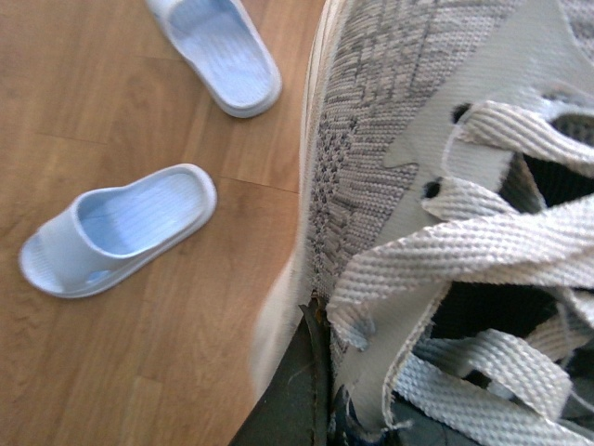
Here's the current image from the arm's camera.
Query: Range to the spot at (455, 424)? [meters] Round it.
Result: 0.06
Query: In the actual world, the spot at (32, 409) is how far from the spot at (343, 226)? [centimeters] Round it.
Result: 57
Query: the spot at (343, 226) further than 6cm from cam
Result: Yes
